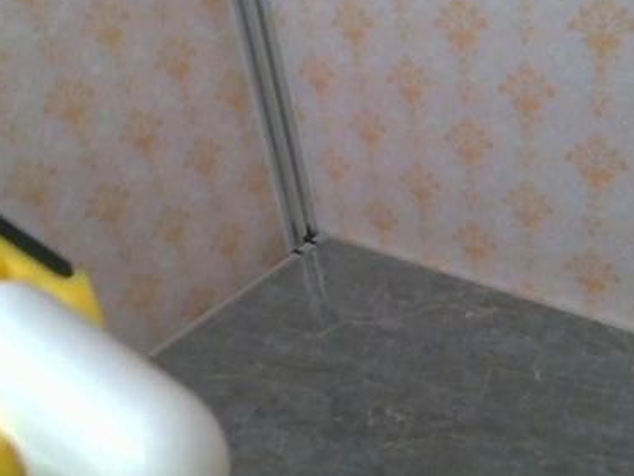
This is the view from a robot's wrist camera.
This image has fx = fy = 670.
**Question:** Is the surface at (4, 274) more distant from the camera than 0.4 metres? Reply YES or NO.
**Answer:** NO.

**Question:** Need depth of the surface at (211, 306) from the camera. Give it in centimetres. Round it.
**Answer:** 92 centimetres.

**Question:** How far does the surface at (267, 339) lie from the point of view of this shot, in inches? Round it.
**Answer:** 30 inches.

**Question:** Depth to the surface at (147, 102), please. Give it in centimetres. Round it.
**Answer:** 78 centimetres.

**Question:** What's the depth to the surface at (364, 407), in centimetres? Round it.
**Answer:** 62 centimetres.

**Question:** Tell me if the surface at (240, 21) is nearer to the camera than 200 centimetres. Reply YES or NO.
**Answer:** YES.

